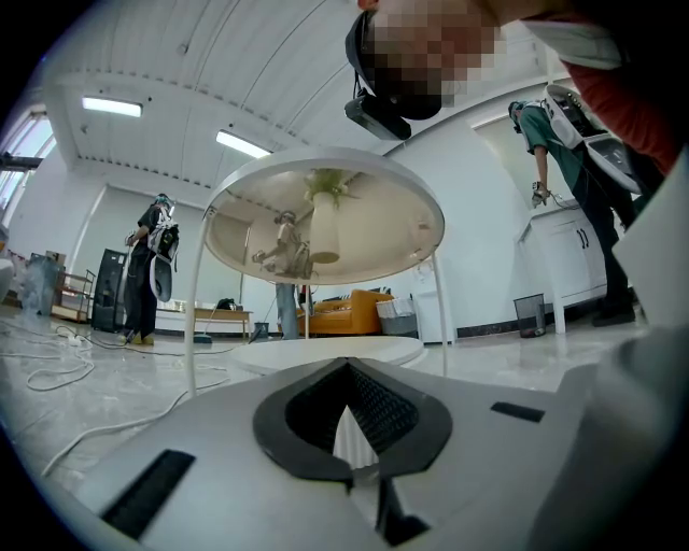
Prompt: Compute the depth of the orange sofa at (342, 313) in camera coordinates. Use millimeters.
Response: 1536 millimeters.

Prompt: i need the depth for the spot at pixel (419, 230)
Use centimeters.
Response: 30 centimeters.

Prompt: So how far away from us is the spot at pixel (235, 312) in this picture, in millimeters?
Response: 2028 millimeters.

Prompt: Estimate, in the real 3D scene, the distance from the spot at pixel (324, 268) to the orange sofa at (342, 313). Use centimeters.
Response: 105 centimeters.

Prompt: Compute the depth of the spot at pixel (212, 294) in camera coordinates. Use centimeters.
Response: 253 centimeters.

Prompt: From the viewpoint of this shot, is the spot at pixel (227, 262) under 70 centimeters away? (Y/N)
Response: Y.

